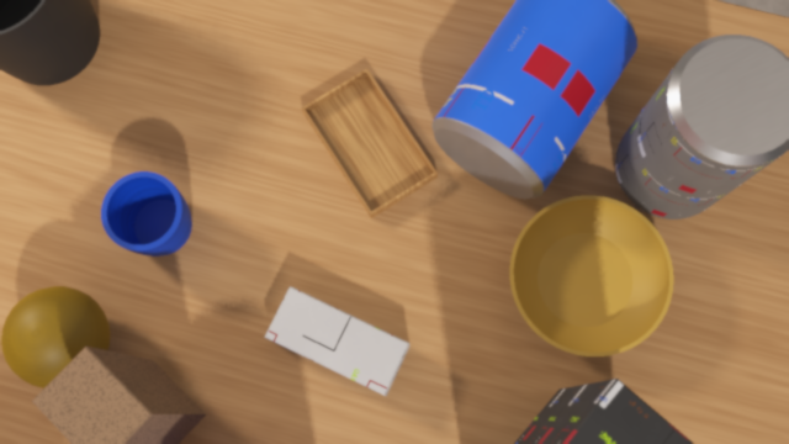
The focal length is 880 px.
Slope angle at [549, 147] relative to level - 47 degrees
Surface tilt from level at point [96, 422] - 0 degrees
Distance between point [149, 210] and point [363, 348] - 15.7 centimeters
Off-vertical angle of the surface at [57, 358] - 53 degrees
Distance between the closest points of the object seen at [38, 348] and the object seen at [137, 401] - 1.3 centimeters
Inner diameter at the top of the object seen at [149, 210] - 3.9 centimeters
